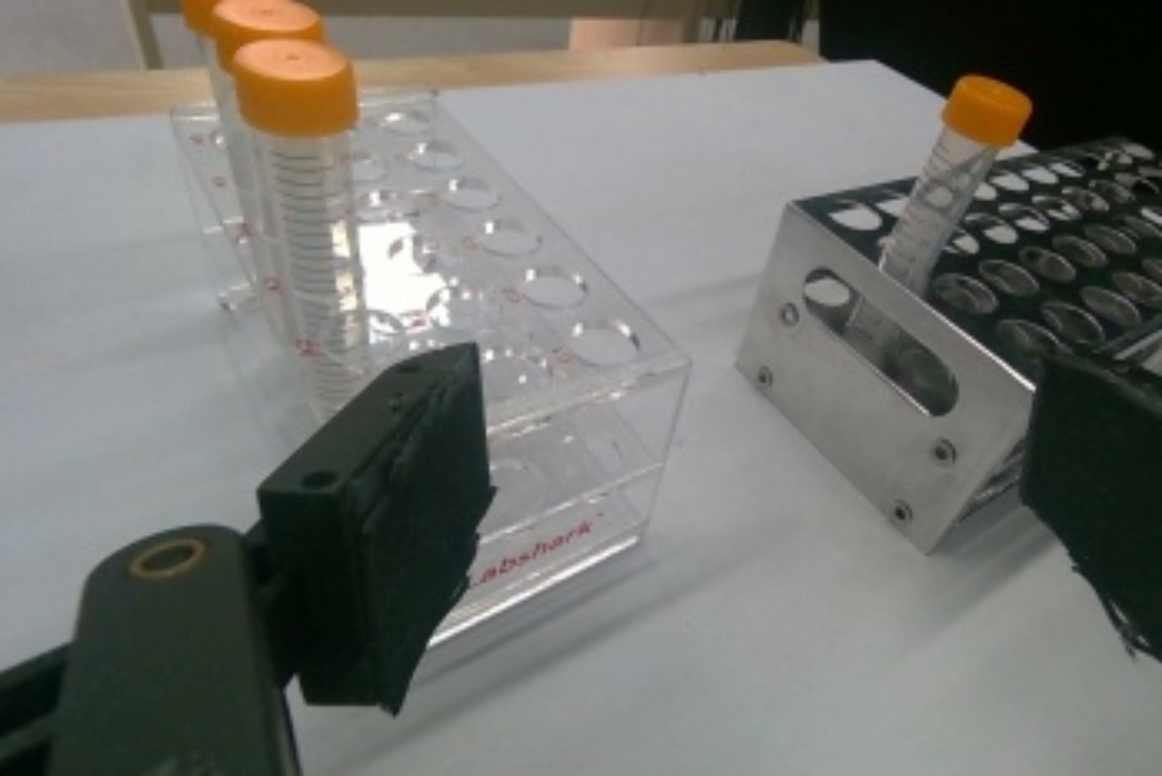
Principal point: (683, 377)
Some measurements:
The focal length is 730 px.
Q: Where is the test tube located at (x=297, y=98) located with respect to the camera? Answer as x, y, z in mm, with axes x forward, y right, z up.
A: (132, -71, 51)
